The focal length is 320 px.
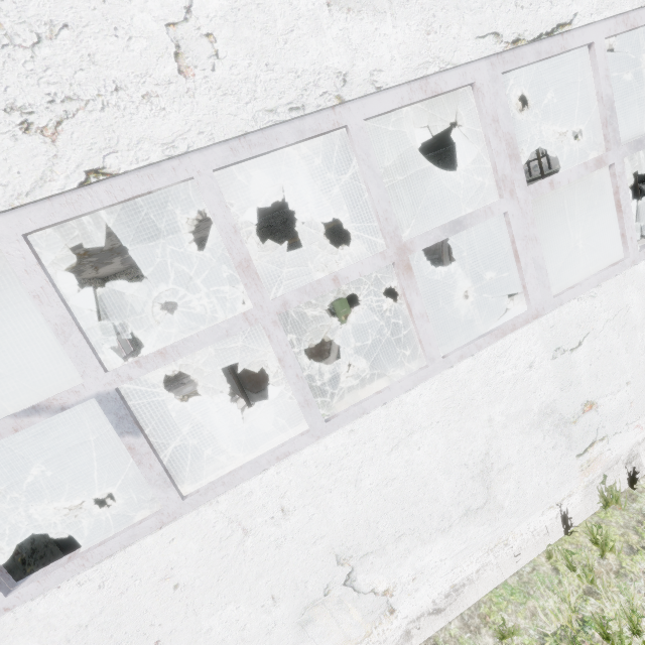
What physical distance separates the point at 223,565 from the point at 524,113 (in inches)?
1006

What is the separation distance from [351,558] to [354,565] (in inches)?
3.5

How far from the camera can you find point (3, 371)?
336 inches

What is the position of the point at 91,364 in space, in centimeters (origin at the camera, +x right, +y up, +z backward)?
(-165, -30, -231)

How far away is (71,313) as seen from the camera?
226 centimetres

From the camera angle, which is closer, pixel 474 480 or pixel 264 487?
pixel 264 487

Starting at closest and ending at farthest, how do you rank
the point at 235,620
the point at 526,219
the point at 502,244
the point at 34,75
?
the point at 34,75, the point at 235,620, the point at 526,219, the point at 502,244

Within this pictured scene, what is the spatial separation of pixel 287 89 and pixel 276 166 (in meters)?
8.73

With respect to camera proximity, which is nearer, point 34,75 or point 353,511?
point 34,75

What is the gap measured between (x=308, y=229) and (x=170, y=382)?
12688mm

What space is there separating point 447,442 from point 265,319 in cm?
220

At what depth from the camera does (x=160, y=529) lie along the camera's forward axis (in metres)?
2.55

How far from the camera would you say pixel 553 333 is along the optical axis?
345cm

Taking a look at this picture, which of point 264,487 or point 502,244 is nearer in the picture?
point 264,487

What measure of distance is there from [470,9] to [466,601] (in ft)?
19.1

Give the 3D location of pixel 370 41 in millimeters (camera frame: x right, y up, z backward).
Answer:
(377, 2208, -2537)

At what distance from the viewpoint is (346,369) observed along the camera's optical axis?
1089 cm

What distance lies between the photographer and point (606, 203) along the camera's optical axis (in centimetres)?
1227

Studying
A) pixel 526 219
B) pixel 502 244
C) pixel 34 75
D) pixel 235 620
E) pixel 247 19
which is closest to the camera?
pixel 34 75

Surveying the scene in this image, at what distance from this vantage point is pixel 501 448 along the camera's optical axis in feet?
11.3

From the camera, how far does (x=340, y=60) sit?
2492 mm

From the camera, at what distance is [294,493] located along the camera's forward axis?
284 centimetres

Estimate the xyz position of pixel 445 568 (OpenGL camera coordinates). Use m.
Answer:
(1.31, -2.62, -3.43)
